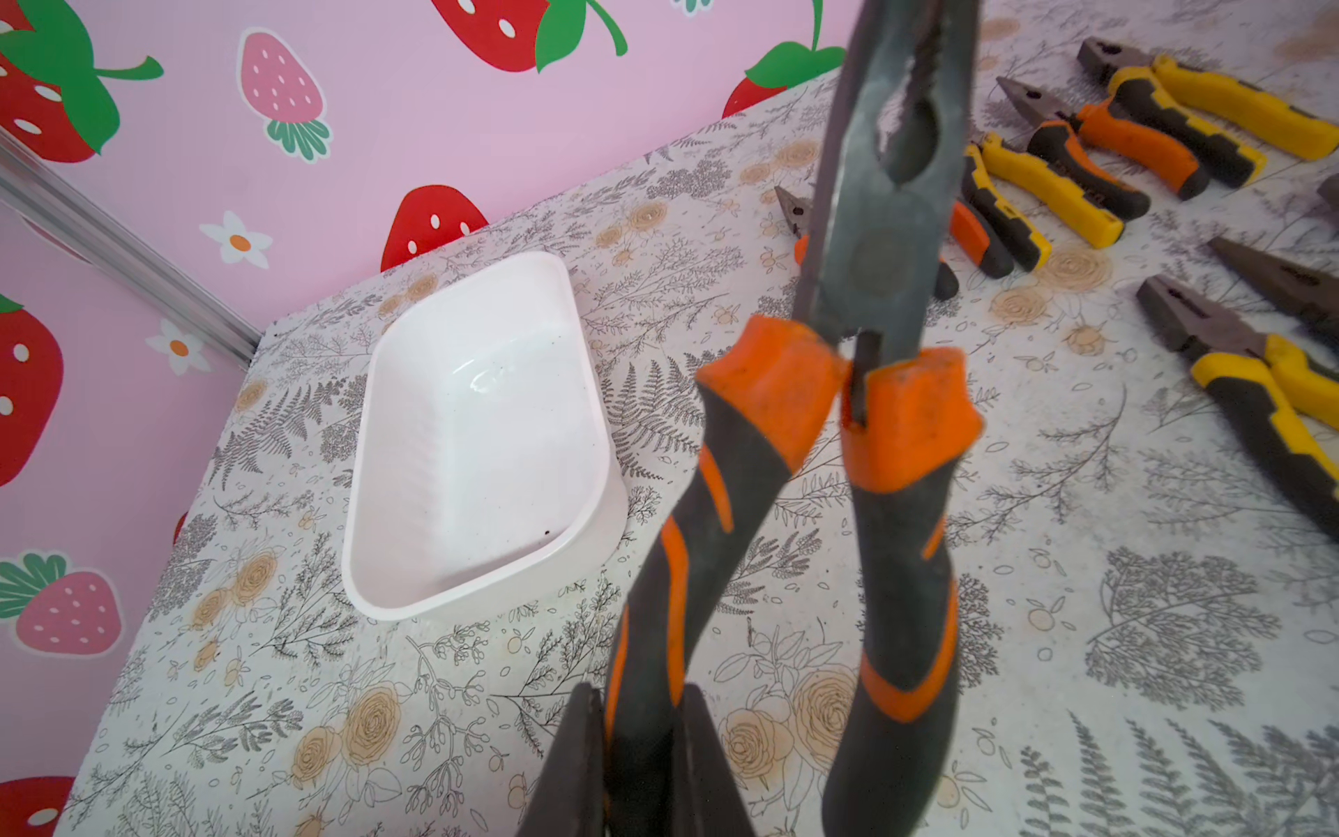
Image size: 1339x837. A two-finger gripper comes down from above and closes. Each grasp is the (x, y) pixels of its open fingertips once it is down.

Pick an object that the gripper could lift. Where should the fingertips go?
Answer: [[573, 357], [616, 335]]

